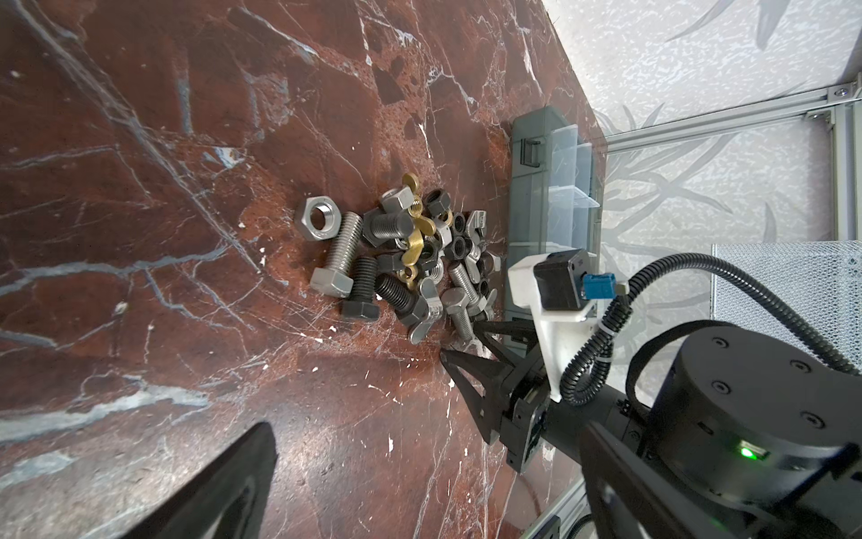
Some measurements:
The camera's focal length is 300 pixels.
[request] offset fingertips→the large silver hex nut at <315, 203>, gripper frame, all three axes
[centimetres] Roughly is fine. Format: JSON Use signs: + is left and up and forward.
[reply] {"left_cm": 7, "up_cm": 4, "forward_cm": 11}
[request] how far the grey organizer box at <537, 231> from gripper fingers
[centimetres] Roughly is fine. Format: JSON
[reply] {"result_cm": 29}
